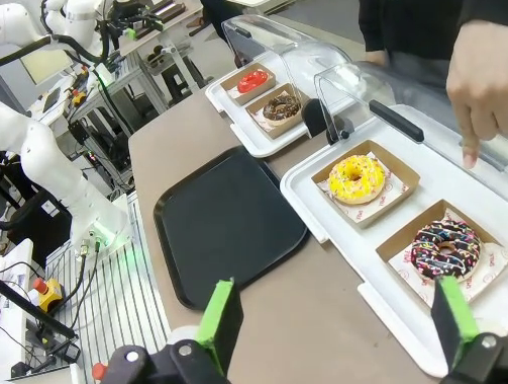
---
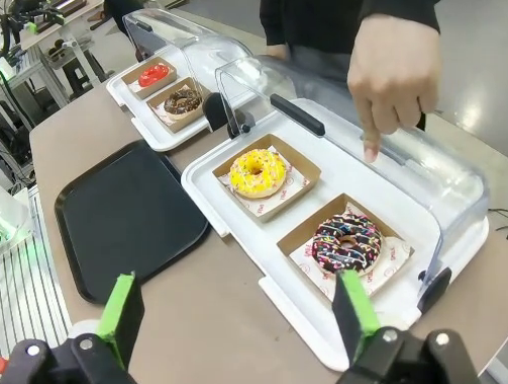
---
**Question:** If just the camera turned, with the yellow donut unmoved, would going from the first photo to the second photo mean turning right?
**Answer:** yes

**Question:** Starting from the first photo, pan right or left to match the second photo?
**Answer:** right

